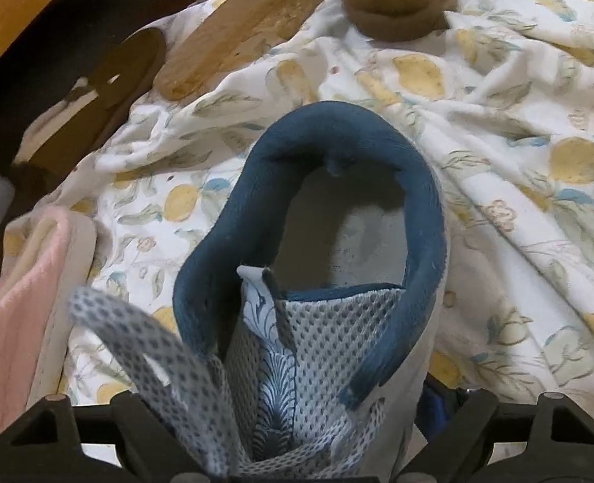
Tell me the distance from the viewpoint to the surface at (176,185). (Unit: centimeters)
28.7 cm or so.
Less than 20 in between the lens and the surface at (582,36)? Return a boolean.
true
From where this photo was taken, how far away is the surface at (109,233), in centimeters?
Around 30.5 cm.
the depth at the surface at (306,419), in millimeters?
About 93 mm from the camera.
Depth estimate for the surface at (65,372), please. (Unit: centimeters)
The surface at (65,372) sits about 26.1 cm away.
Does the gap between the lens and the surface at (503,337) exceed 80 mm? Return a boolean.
true
